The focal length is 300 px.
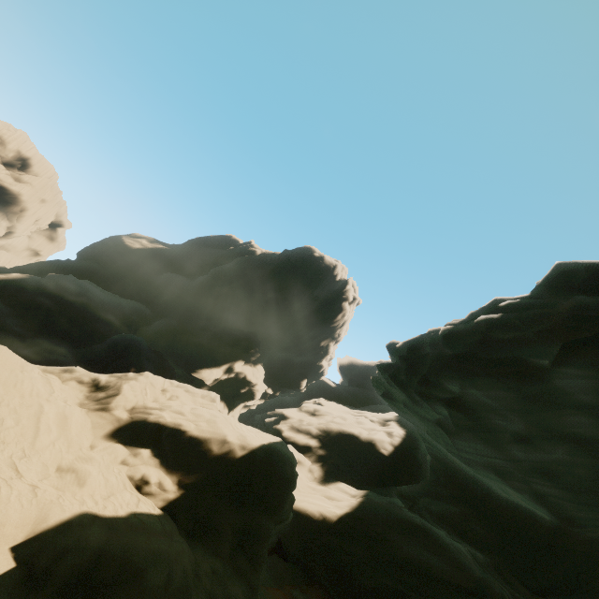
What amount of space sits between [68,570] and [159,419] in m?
5.33

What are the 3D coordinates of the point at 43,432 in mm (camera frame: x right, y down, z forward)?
(-7004, 3649, 8195)

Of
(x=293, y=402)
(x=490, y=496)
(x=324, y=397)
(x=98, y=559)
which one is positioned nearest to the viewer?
(x=98, y=559)

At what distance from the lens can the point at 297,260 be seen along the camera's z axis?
4125 cm

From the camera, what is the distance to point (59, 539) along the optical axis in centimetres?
550

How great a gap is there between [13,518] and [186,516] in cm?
419

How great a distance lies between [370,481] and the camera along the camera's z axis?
1115 inches

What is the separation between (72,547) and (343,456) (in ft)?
94.6

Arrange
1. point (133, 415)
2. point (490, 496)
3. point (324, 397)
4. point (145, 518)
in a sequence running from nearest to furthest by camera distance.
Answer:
point (145, 518) → point (133, 415) → point (490, 496) → point (324, 397)

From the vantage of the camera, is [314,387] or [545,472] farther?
[314,387]

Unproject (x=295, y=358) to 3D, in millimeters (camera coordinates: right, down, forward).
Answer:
(-685, 9661, 48688)

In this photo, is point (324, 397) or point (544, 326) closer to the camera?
point (544, 326)

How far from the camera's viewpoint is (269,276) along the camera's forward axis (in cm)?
3875

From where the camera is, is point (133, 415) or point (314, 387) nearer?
point (133, 415)

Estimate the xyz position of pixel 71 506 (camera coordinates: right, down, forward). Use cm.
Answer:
(-476, 433, 625)

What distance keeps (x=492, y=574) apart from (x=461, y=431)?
10.1m

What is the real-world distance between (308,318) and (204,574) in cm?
3590

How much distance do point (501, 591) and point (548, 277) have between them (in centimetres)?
1668

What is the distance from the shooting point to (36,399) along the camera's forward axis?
30.1 feet

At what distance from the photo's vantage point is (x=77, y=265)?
42000 mm

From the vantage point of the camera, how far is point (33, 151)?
7450 centimetres

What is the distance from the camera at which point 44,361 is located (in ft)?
74.8

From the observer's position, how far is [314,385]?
2329 inches
